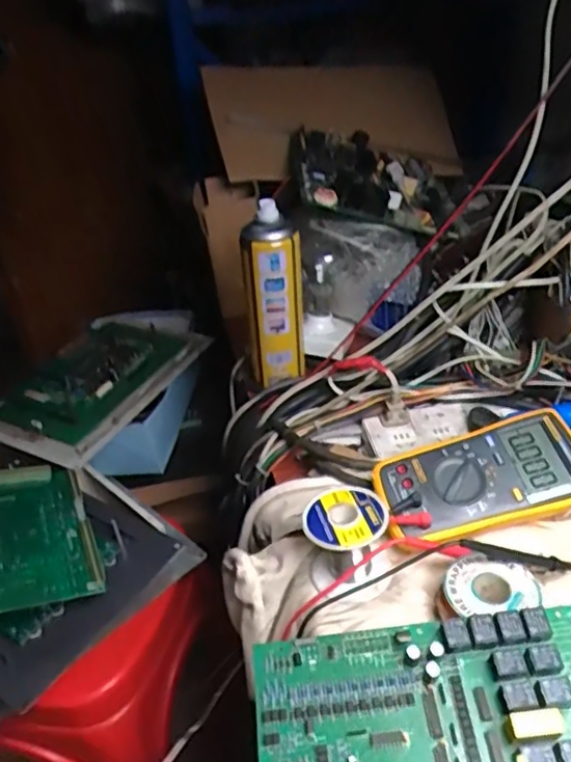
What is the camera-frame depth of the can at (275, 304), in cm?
73.0
